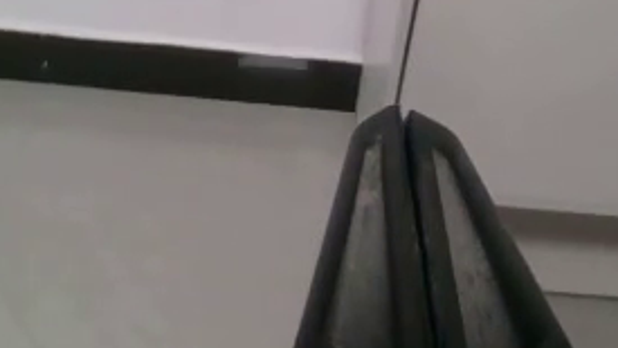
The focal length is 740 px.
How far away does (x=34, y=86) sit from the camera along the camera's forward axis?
0.707 meters

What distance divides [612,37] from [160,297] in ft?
1.223

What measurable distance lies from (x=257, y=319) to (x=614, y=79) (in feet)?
1.017

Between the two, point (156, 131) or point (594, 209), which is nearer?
point (594, 209)

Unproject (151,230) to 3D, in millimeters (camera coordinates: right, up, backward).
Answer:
(-131, -46, -612)

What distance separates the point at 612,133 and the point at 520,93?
7.5 centimetres

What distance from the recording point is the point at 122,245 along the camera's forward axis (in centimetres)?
60.0

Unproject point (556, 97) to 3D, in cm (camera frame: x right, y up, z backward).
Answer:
(15.4, 4.8, -45.1)

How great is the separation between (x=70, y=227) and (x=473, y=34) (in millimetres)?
367

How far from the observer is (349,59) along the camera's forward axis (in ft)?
2.230

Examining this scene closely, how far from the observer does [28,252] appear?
587 millimetres

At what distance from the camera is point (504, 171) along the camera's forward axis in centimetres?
49.8

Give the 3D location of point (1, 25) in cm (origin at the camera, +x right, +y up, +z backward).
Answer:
(-28.0, 13.5, -67.1)

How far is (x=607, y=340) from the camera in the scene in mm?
586

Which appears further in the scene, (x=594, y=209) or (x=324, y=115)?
(x=324, y=115)

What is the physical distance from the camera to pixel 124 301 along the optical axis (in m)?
0.564

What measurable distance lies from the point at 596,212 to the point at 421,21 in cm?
21.5

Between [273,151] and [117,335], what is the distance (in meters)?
0.222

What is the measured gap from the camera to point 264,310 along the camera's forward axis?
571mm

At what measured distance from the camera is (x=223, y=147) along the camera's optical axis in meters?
0.678
